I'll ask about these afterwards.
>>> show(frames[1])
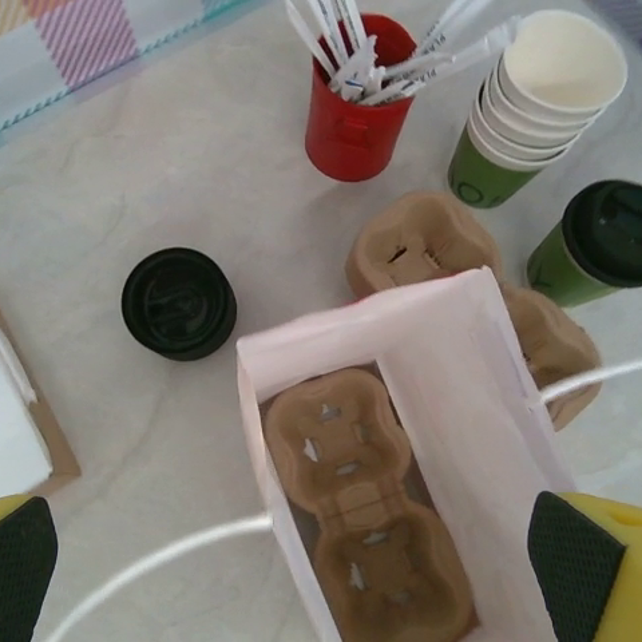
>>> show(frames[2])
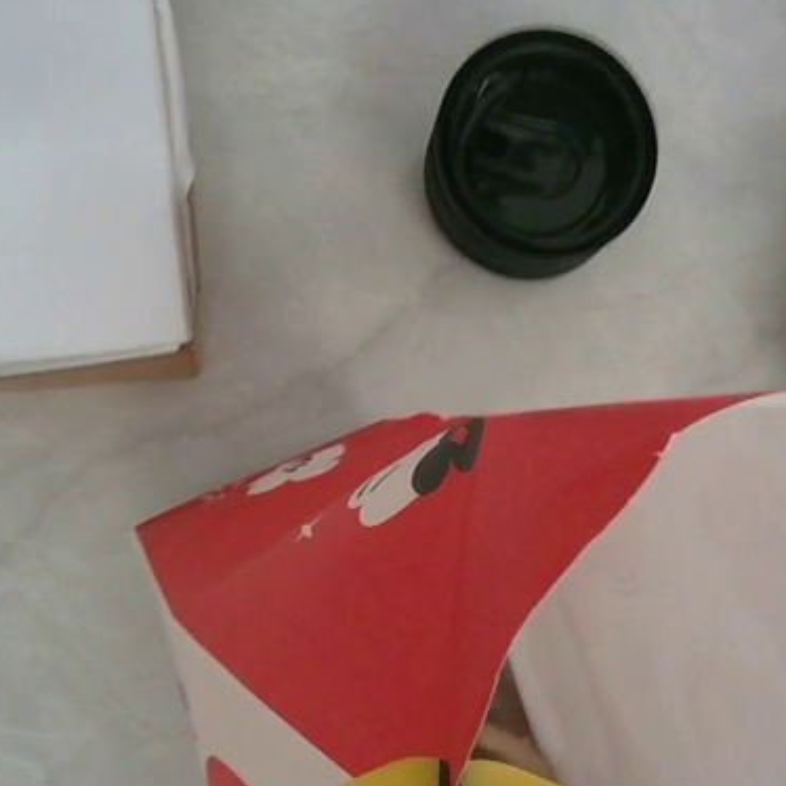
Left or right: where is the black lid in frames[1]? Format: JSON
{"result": "left"}
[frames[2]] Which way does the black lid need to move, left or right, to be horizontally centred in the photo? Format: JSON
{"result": "left"}
